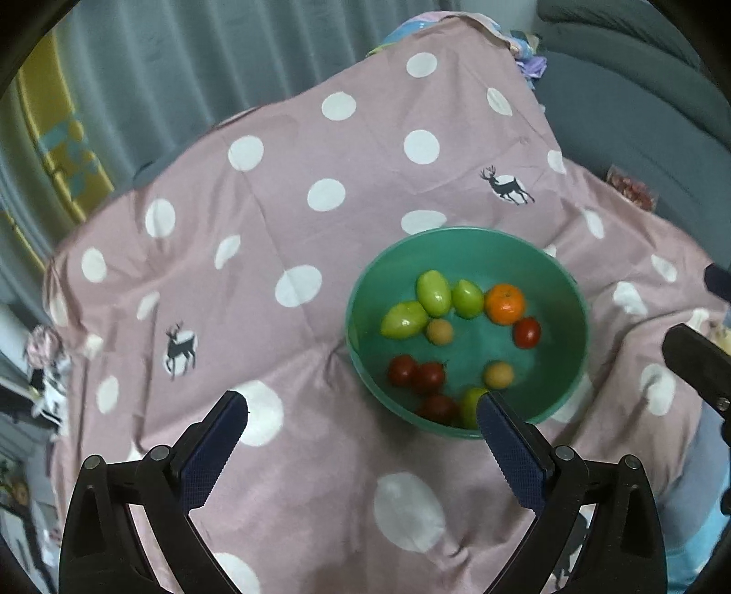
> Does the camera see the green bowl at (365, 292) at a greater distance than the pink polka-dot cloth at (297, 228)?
Nope
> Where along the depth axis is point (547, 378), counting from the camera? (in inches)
I'd say 8.2 inches.
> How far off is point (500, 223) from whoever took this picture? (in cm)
About 37.2 centimetres from the camera.
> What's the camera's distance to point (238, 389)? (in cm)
25.5 centimetres.
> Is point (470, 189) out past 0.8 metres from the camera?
Nope
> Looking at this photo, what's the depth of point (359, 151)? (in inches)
The camera is 18.0 inches from point (359, 151).
